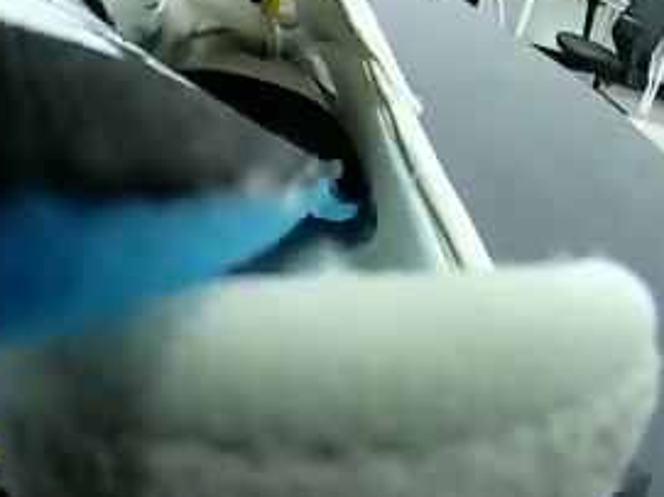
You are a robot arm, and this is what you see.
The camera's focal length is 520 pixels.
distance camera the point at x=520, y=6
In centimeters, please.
about 285.9 cm

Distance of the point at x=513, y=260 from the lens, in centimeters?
about 22.5 cm

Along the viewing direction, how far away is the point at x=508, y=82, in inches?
about 17.2 in

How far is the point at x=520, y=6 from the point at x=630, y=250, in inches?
about 125.5 in

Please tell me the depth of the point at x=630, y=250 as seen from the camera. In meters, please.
about 0.256 m

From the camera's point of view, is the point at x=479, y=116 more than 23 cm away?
yes

